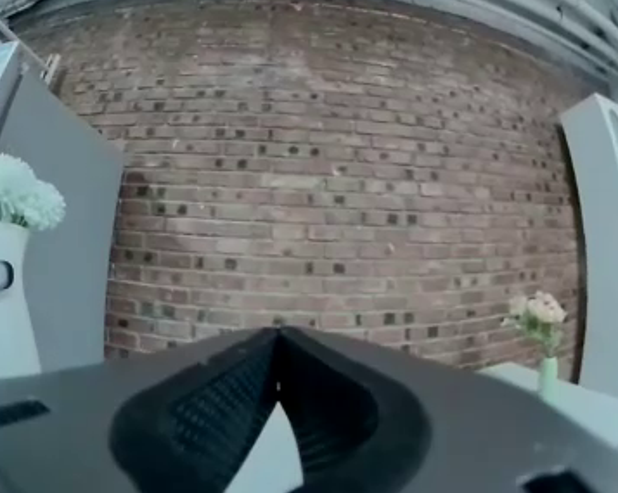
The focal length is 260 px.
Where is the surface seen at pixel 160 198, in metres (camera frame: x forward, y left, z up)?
(0.821, 0.524, 0.156)

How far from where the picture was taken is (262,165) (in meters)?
0.877

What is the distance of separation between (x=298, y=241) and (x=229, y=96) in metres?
0.623

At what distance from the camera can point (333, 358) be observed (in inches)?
3.52

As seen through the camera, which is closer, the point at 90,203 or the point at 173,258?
the point at 90,203

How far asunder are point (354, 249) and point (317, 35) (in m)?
0.955

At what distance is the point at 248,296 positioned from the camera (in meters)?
0.856

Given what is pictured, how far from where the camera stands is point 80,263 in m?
0.578

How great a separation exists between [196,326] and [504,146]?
150.9 cm

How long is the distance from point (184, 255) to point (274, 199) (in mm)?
362

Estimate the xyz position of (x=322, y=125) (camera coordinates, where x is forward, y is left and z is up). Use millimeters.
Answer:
(915, -59, 454)

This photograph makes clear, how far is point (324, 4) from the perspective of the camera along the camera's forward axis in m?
0.952

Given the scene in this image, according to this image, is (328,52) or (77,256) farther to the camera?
(328,52)

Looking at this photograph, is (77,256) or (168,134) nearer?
(77,256)

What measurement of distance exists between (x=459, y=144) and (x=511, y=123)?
41.9cm

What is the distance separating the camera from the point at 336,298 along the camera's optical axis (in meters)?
0.897

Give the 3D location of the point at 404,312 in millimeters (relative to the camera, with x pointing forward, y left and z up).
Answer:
(927, -338, -239)

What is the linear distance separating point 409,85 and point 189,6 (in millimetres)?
1141

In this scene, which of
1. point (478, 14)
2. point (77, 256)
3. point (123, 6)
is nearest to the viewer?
point (77, 256)

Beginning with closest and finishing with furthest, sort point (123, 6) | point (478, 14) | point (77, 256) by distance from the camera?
point (77, 256)
point (123, 6)
point (478, 14)

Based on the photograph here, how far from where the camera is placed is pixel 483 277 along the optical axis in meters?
0.982

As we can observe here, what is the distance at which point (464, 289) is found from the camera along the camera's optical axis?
96.7cm

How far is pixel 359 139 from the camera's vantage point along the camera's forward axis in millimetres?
934
